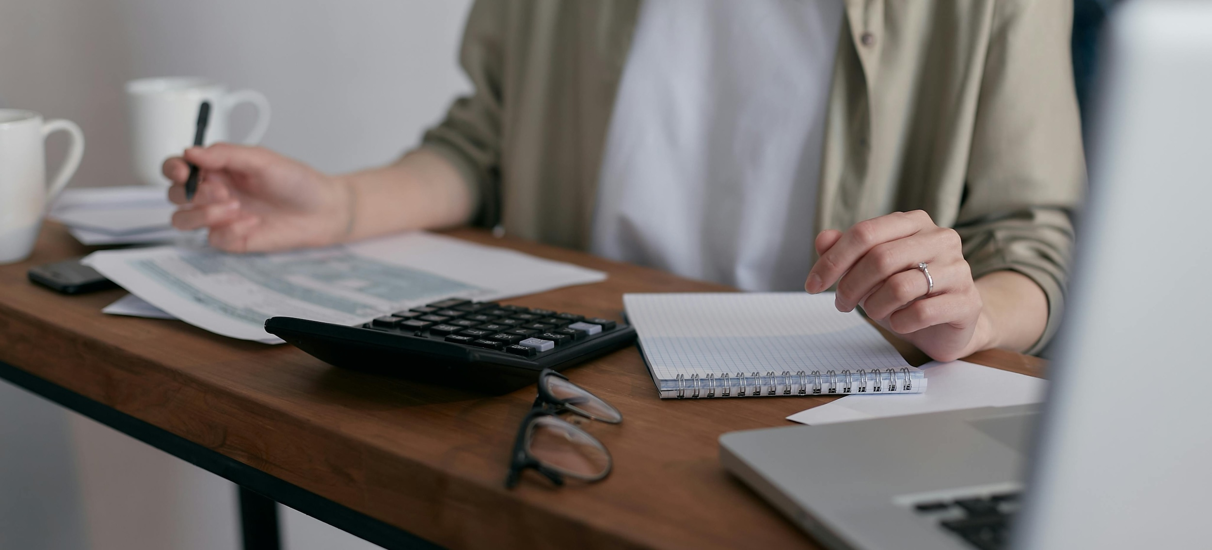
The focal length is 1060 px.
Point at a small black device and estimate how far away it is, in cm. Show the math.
Position in the image: (462, 342)
Edge pixels: (265, 331), (633, 338)
Apparent span = sqrt((633 - 265)**2 + (338 - 331)**2) = 368 px
Actual span ~ 18.2 cm
Distance = focal length * actual span / apparent span = 1060 * 18.2 / 368 = 52.4 cm
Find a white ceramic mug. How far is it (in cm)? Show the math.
Position in the image: (180, 119)
Edge pixels: (131, 132), (264, 97)
Apparent span = sqrt((264 - 131)**2 + (132 - 97)**2) = 138 px
Actual span ~ 12.2 cm
Distance = focal length * actual span / apparent span = 1060 * 12.2 / 138 = 93.7 cm
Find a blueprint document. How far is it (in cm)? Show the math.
Position in the image: (326, 279)
Edge pixels: (86, 264), (599, 271)
Apparent span = sqrt((599 - 86)**2 + (271 - 264)**2) = 513 px
Actual span ~ 34.3 cm
Distance = focal length * actual span / apparent span = 1060 * 34.3 / 513 = 70.9 cm
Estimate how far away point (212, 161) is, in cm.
74.0
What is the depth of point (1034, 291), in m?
0.670
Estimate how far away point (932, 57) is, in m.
0.772
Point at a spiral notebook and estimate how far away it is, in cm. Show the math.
Position in the image: (764, 346)
Edge pixels: (628, 321), (924, 375)
Apparent span = sqrt((924 - 628)**2 + (375 - 321)**2) = 301 px
Actual span ~ 16.4 cm
Distance = focal length * actual span / apparent span = 1060 * 16.4 / 301 = 57.8 cm
